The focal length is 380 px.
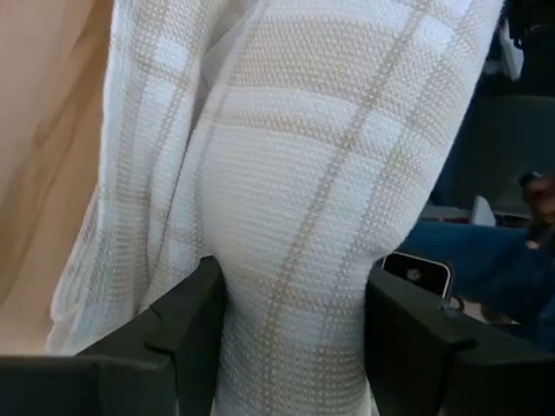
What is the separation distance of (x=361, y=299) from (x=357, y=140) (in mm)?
36

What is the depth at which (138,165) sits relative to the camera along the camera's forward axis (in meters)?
0.10

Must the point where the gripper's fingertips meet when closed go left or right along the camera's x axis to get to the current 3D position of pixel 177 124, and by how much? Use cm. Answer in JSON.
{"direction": "left", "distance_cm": 3.0}

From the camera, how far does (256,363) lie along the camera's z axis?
8.9 centimetres

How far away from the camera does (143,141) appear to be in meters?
0.10

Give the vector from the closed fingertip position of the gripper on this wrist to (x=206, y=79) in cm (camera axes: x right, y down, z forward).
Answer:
(-2.3, -5.9, 0.2)

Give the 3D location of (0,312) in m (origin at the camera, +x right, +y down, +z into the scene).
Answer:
(-0.067, 0.025, 0.085)

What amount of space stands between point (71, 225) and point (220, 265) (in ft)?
0.14

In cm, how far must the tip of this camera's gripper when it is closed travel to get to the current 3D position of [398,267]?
17.3

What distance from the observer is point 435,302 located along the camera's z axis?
0.08m

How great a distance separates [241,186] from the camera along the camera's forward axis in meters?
0.09

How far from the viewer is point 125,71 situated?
0.310ft

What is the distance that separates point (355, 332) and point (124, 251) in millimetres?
66

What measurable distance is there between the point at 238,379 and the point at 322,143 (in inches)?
2.37

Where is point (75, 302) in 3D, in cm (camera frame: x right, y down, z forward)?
(-5.5, 2.6, 9.7)

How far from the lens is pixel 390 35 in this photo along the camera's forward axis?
0.283 ft

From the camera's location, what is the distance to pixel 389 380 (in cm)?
7.9

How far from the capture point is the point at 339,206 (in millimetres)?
85

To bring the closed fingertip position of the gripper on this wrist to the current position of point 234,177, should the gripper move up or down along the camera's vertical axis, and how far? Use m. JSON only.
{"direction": "up", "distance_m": 0.028}

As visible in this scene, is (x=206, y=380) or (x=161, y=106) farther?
(x=161, y=106)

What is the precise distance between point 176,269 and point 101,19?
0.226 feet

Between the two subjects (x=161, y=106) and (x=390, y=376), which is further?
(x=161, y=106)

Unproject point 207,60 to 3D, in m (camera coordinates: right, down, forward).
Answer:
(-0.021, -0.044, 0.112)

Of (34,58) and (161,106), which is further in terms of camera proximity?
(161,106)

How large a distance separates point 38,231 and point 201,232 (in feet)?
0.13
